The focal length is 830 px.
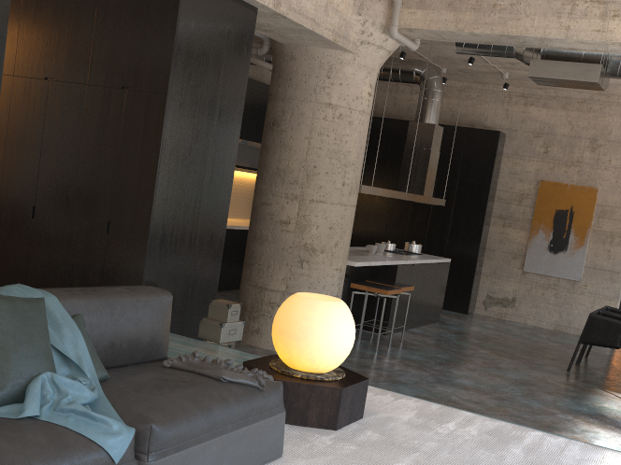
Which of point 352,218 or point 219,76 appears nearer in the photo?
point 219,76

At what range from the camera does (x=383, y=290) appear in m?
9.03

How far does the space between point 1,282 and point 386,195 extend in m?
4.90

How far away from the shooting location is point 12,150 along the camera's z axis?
6.52 meters

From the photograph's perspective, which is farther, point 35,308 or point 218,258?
point 218,258

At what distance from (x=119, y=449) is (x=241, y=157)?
11.2 m

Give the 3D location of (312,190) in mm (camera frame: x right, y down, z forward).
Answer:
(25, -408, 8232)

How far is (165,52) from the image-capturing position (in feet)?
19.3

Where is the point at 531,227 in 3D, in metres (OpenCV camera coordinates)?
(3.60, -0.08, 13.42)

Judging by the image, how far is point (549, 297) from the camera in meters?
13.3

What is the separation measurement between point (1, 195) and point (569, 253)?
930 cm

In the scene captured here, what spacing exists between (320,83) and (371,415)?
14.0 ft

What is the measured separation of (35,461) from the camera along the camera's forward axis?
2400 mm

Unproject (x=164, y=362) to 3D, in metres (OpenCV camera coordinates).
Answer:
(-0.63, 0.56, 3.57)

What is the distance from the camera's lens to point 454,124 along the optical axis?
46.2ft

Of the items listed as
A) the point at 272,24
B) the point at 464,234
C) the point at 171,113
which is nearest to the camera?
the point at 171,113

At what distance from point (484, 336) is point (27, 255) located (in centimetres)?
689

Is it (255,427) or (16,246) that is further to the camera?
(16,246)

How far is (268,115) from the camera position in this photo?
850cm

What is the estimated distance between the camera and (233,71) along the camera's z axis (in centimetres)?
655

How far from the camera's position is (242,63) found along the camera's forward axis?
21.8 feet

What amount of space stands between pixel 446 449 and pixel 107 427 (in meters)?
2.10

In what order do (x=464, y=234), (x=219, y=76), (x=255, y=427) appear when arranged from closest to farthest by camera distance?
1. (x=255, y=427)
2. (x=219, y=76)
3. (x=464, y=234)
